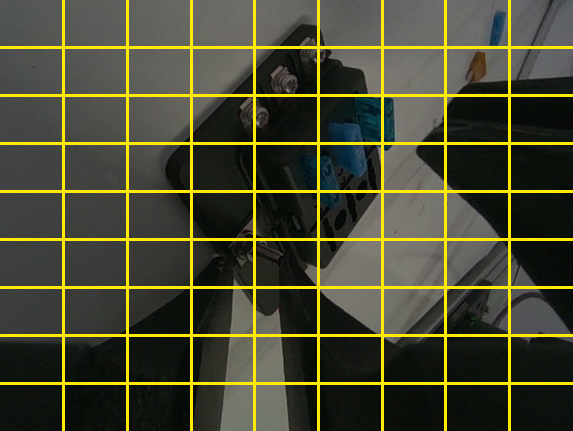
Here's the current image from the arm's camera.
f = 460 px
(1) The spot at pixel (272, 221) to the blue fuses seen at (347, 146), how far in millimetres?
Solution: 34 millimeters
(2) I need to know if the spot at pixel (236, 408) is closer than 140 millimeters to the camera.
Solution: no
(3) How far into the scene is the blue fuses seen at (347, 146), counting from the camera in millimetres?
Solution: 143 millimeters
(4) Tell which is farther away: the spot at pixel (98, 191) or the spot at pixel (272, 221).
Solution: the spot at pixel (272, 221)
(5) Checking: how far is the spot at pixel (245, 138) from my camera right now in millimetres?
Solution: 135 millimeters
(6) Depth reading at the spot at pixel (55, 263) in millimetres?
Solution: 104 millimeters
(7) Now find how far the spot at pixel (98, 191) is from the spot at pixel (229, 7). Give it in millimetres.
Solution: 60 millimeters
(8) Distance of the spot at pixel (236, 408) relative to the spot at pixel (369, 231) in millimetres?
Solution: 110 millimeters
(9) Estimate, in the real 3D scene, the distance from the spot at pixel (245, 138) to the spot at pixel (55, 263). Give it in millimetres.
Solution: 63 millimeters
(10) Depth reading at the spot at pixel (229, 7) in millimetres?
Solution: 121 millimeters
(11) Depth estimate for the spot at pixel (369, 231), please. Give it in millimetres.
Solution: 244 millimeters
